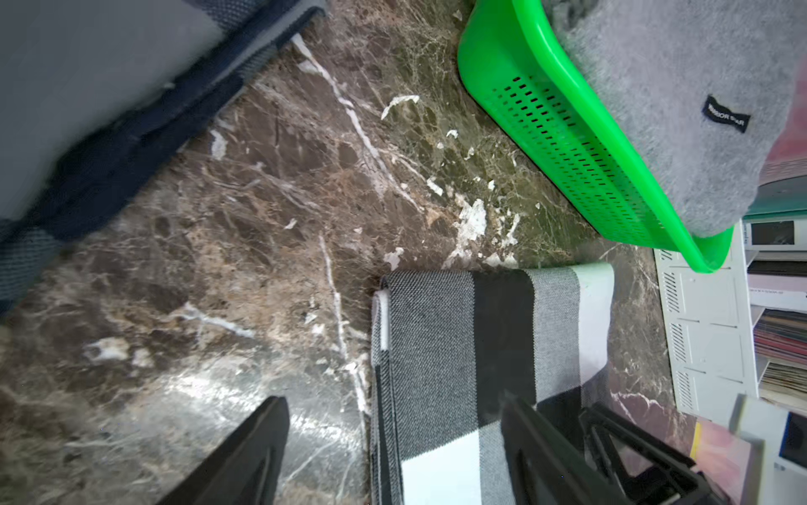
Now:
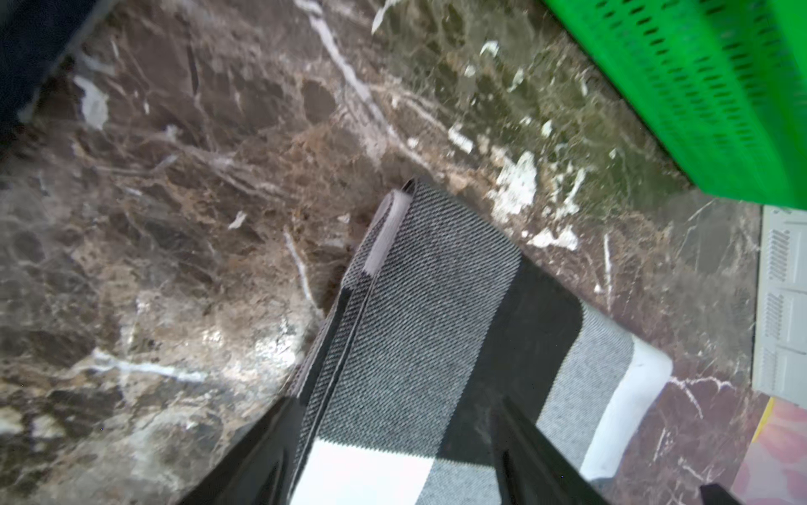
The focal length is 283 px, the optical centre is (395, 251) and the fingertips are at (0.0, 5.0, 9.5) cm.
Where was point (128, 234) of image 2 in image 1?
[223, 225]
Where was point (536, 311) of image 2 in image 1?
[500, 302]
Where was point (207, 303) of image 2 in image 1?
[263, 278]
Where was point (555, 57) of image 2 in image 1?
[494, 142]
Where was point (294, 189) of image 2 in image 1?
[327, 207]
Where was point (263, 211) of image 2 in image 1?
[307, 219]
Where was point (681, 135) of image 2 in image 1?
[578, 196]
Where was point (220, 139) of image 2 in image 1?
[287, 172]
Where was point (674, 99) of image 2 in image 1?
[567, 172]
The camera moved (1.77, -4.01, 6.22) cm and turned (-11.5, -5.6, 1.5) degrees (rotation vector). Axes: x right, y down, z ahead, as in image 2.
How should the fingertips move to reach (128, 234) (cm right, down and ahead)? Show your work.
Match in image 1: (223, 225)
Lens distortion: small
Without the rotation = (223, 225) rotated by (11.5, 5.6, -1.5) degrees = (252, 173)
Shift in x = 252 - 128 = 124 px
Pixels from centre = 252 - 395 = -143 px
Depth = (focal length * move right - pixels from centre * move ahead) / shift = (283 * 1.77 - (-143) * 6.22) / 124 = (500.91 - (-889.46)) / 124 = 1390.37 / 124 = 11.2 cm
Right of the camera = (x - centre x) * depth / focal length = (128 - 395) * 11.2 / 283 = -10.6 cm
Down from the camera = (y - centre y) * depth / focal length = (234 - 251) * 11.2 / 283 = -0.7 cm
From the fingertips = (right, down, depth) - fingertips = (-10.6, -0.7, 11.2) - (0.0, 5.0, 9.5) = (-10.6, -5.7, 1.7) cm
Would closing now pinch that exact spot? no
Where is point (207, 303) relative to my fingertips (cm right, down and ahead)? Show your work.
Match in image 1: (263, 278)
Lens distortion: small
Without the rotation = (263, 278) rotated by (11.5, 5.6, -1.5) degrees = (295, 224)
Shift in x = 295 - 207 = 88 px
Pixels from centre = 295 - 395 = -100 px
Depth = (focal length * move right - pixels from centre * move ahead) / shift = (283 * 1.77 - (-100) * 6.22) / 88 = (500.91 - (-622)) / 88 = 1122.91 / 88 = 12.8 cm
Right of the camera = (x - centre x) * depth / focal length = (207 - 395) * 12.8 / 283 = -8.5 cm
Down from the camera = (y - centre y) * depth / focal length = (303 - 251) * 12.8 / 283 = 2.4 cm
From the fingertips = (right, down, depth) - fingertips = (-8.5, 2.4, 12.8) - (0.0, 5.0, 9.5) = (-8.5, -2.6, 3.3) cm
Would closing now pinch that exact spot? no
